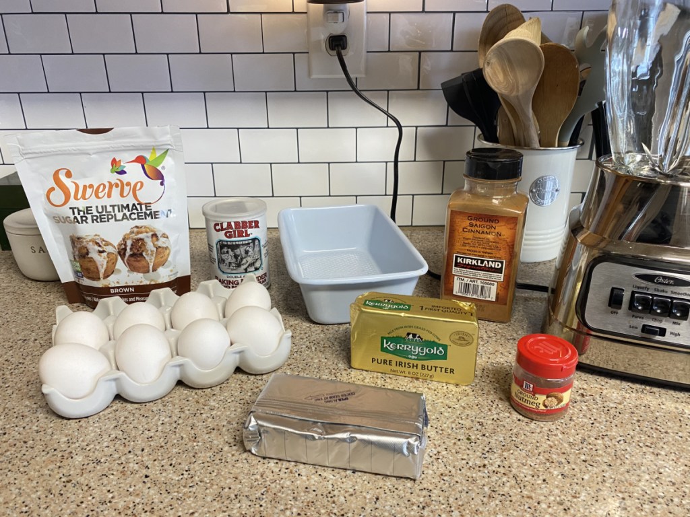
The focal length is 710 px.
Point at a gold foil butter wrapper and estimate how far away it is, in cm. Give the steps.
Position in the image: (339, 426)
Endpoints: (250, 413), (425, 435)
Span in the image = sqrt((425 - 250)^2 + (435 - 413)^2) = 176 px
True span: about 12.6 cm
Distance from the camera = focal length * true span / span in the image = 710 * 12.6 / 176 = 50.8 cm
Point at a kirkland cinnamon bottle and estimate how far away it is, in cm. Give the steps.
Position in the image: (485, 233)
Endpoints: (478, 317), (493, 147)
Span in the image = sqrt((493 - 478)^2 + (317 - 147)^2) = 171 px
True span: about 15.3 cm
Distance from the camera = focal length * true span / span in the image = 710 * 15.3 / 171 = 63.5 cm
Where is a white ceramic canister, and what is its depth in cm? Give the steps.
Position in the image: (544, 197)
Endpoints: (543, 260), (546, 147)
Span in the image = sqrt((546 - 543)^2 + (260 - 147)^2) = 113 px
True span: about 12.1 cm
Distance from the camera = focal length * true span / span in the image = 710 * 12.1 / 113 = 76.0 cm
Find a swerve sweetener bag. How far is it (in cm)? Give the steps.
Position in the image: (109, 208)
Endpoints: (54, 131), (178, 293)
Span in the image = sqrt((178 - 54)^2 + (293 - 131)^2) = 204 px
True span: about 19.2 cm
Distance from the camera = focal length * true span / span in the image = 710 * 19.2 / 204 = 66.8 cm
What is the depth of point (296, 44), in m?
0.788
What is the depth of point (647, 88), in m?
0.571
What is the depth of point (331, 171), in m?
0.859
